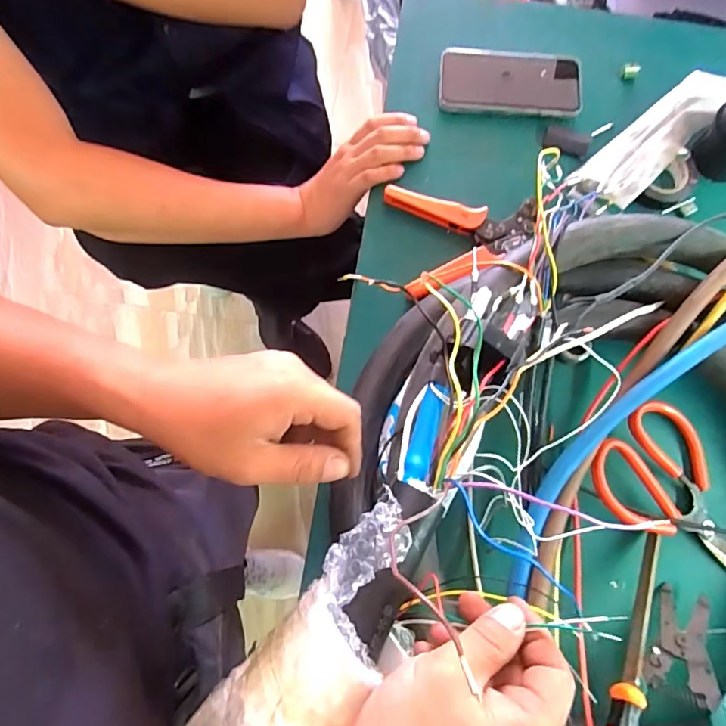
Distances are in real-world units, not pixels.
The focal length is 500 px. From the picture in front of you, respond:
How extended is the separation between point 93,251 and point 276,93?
1.345 feet

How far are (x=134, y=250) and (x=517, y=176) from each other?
1.566 ft

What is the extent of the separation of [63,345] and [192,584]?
0.732 feet

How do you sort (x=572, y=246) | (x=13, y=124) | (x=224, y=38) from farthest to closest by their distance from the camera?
1. (x=224, y=38)
2. (x=13, y=124)
3. (x=572, y=246)

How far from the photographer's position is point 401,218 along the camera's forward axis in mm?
556

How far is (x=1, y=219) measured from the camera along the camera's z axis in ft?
5.122

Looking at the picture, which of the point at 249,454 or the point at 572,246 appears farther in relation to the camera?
the point at 572,246

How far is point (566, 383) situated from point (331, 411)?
1.091 ft

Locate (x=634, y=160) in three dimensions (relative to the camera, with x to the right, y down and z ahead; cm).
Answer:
(30.1, -22.4, 55.4)

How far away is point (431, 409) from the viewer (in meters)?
0.355

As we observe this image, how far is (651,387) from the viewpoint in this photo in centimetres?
43.8

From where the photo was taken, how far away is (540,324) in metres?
0.449

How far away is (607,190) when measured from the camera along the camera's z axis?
545mm

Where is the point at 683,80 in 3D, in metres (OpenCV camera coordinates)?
(0.390, -0.344, 0.607)

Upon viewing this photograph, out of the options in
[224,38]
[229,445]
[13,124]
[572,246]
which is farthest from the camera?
[224,38]

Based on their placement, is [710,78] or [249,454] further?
[710,78]

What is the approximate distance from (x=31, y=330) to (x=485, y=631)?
0.298 metres

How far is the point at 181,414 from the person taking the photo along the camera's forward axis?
0.260m

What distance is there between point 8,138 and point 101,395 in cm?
41.3

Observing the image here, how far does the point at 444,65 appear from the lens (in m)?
0.591

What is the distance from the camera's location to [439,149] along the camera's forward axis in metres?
0.590

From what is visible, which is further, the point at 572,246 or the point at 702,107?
the point at 702,107

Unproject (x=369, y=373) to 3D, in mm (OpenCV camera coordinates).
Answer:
(6, 11, 478)
